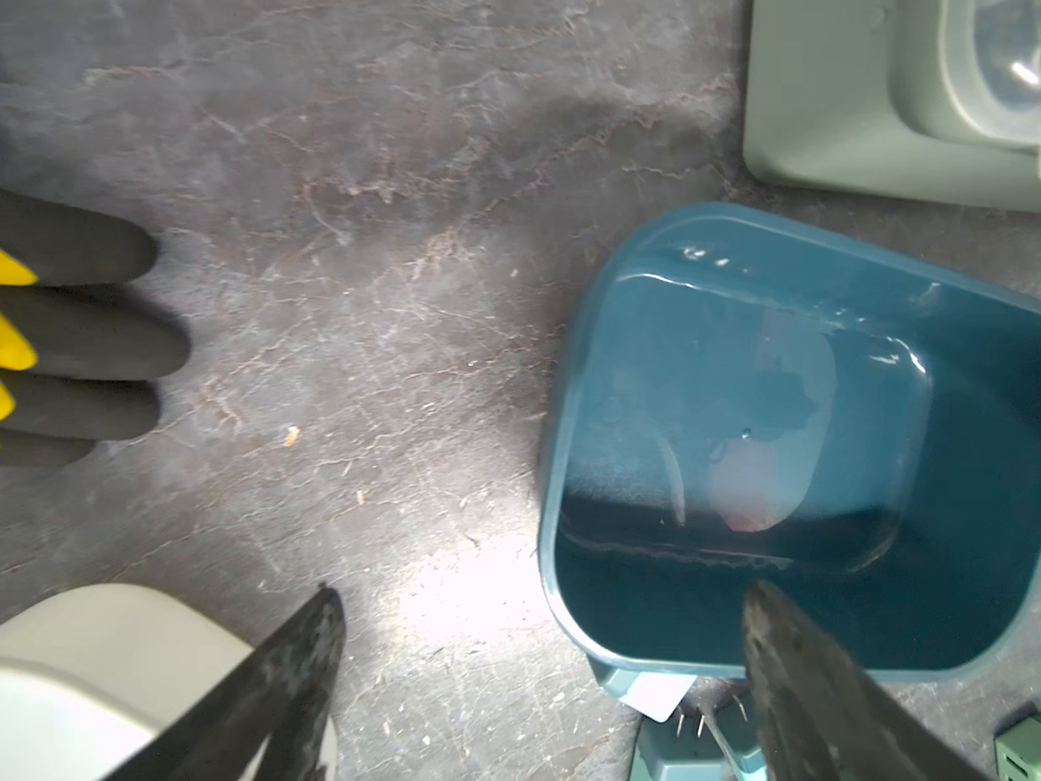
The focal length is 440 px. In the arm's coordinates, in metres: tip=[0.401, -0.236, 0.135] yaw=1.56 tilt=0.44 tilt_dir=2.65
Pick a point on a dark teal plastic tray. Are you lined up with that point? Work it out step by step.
Dark teal plastic tray: pixel (816, 411)
Going straight down, the gripper lands at: (485, 473)
Gap right in the picture ≈ 0.182 m
Gap up in the picture ≈ 0.022 m
Picture right, in the arm's axes = (cos(yaw), sin(yaw)) = (cos(1.56), sin(1.56)) = (0.011, 1.000)
Picture up, in the arm's axes = (-sin(yaw), cos(yaw)) = (-1.000, 0.011)
Move = gap right * picture right + gap up * picture up = 0.182 * (0.011, 1.000) + 0.022 * (-1.000, 0.011) = (-0.020, 0.182) m
Target = tip + move = (0.401, -0.236) + (-0.020, 0.182) = (0.381, -0.054) m
Distance to move = sqrt((-0.020)^2 + 0.182^2) = 0.183 m
Lined up (within 0.02 m)? 0.183 >= 0.02, so no
